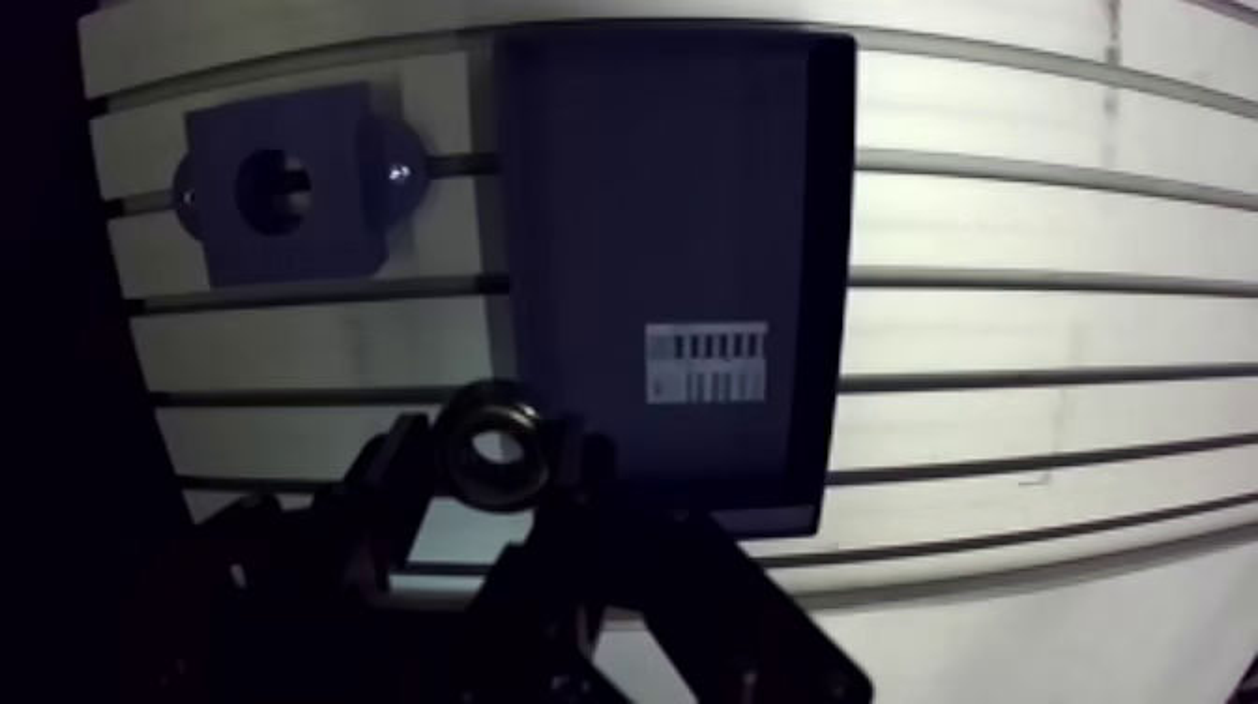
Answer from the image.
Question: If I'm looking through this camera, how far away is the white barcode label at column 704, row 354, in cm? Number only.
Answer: 29.6

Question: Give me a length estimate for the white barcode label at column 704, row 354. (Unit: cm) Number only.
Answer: 5.0

